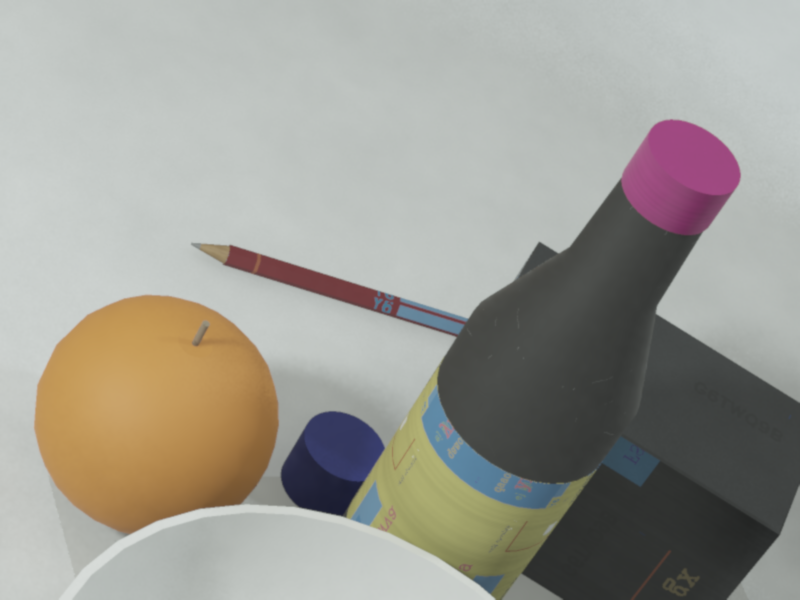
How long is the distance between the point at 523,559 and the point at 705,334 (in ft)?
0.849

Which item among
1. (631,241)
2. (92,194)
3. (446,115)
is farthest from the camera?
(446,115)

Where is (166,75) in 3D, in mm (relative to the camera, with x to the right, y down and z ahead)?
(-94, -90, 1040)

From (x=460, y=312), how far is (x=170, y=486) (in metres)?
0.219

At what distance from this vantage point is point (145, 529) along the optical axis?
77.9cm

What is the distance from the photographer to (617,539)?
2.975 feet

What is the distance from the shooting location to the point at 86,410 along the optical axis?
82.5 cm

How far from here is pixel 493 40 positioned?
1148mm

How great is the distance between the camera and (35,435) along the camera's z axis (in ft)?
2.902

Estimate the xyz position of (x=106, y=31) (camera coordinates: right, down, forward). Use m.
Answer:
(-0.119, -0.108, 1.044)

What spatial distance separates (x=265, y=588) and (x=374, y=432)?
11.3 cm

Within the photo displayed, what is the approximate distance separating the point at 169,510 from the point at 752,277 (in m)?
0.364

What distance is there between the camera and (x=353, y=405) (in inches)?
37.68

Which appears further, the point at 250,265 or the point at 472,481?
the point at 250,265

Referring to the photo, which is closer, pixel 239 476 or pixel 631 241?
pixel 631 241

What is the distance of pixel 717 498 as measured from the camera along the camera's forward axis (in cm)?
88.0

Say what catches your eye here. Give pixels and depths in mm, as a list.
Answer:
- bottle (547,372): 775 mm
- cylinder (330,462): 900 mm

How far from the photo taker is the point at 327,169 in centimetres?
104.2
